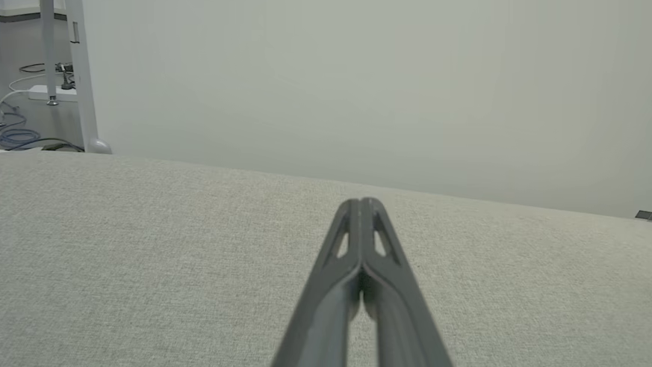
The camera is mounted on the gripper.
Determine whether the spot at pixel (268, 53) is located at a distance greater than 100 cm from the camera. Yes or no? -> No
Determine whether the spot at pixel (326, 109) is located at a distance greater than 160 cm from the camera. Yes or no? -> No
Determine whether the spot at pixel (458, 55) is located at a distance greater than 100 cm from the camera. Yes or no? -> No
Determine whether the spot at pixel (47, 190) is located at a distance greater than 20 cm from the camera. Yes or no? -> Yes
